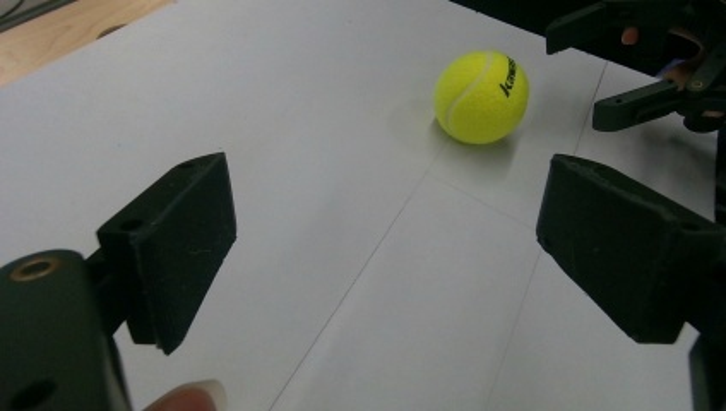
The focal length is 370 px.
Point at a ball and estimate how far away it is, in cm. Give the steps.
Location: (482, 96)
Edge pixels: (434, 97), (528, 97)
Span in pixels = 528 - 434 = 94 px
Actual span ≈ 6.3 cm
Depth = focal length * actual span / span in pixels = 370 * 6.3 / 94 = 24.8 cm
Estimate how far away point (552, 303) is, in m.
0.23
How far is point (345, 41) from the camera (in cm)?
35.3
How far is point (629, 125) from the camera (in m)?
0.23
